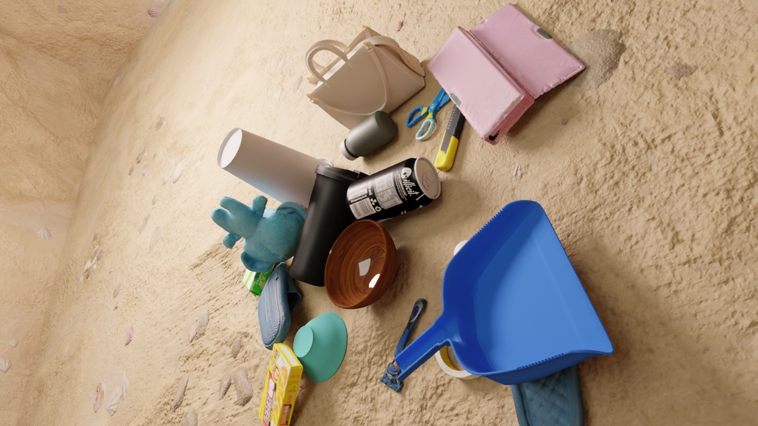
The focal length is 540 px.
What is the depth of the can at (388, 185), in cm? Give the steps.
Opposite edges: (349, 209), (438, 174)
Actual size across the line of sight ≈ 15.6 cm
Size in pixels = √((438 - 349)² + (209 - 174)²) = 96 px
Distance = focal length · actual size / size in pixels = 540 · 15.6 / 96 = 87.8 cm
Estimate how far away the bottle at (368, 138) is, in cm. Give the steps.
Opposite edges: (343, 155), (393, 119)
Actual size across the line of sight ≈ 11.6 cm
Size in pixels = √((393 - 343)² + (155 - 119)²) = 62 px
Distance = focal length · actual size / size in pixels = 540 · 11.6 / 62 = 101.0 cm
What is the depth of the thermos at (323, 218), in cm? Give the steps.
Opposite edges: (343, 168), (312, 285)
Actual size across the line of sight ≈ 22.1 cm
Size in pixels = √((343 - 312)² + (285 - 168)²) = 121 px
Distance = focal length · actual size / size in pixels = 540 · 22.1 / 121 = 98.6 cm
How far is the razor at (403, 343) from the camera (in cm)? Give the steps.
Opposite edges: (426, 302), (389, 387)
Actual size across the line of sight ≈ 13.9 cm
Size in pixels = √((426 - 389)² + (387 - 302)²) = 93 px
Distance = focal length · actual size / size in pixels = 540 · 13.9 / 93 = 80.7 cm
